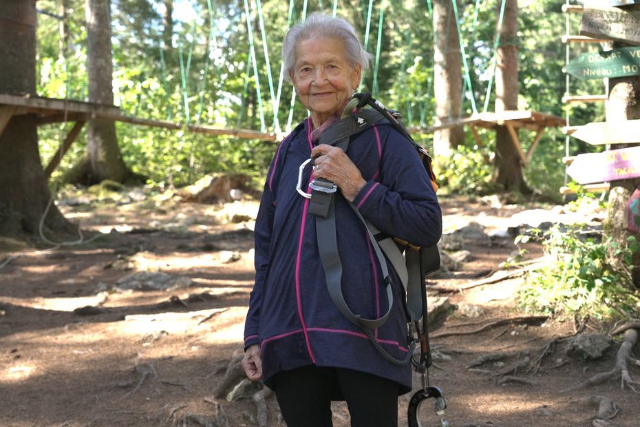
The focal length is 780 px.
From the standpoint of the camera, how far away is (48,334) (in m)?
5.01

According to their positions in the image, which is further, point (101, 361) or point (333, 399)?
point (101, 361)

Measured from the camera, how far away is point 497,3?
42.9ft

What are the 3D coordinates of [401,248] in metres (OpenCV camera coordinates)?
(0.19, 0.08, 1.85)

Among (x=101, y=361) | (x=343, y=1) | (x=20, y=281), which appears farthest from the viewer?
(x=343, y=1)

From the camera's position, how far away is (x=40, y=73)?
1497cm

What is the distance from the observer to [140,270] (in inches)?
276

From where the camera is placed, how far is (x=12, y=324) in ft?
17.0

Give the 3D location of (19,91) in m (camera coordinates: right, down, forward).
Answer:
(-2.97, -1.21, 7.68)

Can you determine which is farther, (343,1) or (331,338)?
(343,1)

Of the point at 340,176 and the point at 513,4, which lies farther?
the point at 513,4

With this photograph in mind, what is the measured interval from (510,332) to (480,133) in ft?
35.1

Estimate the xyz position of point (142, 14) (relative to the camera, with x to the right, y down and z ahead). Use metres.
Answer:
(-3.97, -4.47, 17.38)

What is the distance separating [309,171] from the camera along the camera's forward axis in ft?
6.08

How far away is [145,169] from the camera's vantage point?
14508 millimetres

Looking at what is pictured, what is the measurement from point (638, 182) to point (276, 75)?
1275 centimetres

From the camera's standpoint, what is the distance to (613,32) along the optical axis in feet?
13.9

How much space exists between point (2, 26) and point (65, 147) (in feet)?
4.87

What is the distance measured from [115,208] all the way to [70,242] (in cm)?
360

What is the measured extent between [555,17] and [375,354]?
22.9m

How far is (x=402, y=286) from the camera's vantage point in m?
1.80

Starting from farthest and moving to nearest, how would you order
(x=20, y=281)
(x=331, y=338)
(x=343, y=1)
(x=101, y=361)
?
(x=343, y=1)
(x=20, y=281)
(x=101, y=361)
(x=331, y=338)

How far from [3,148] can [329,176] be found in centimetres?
690
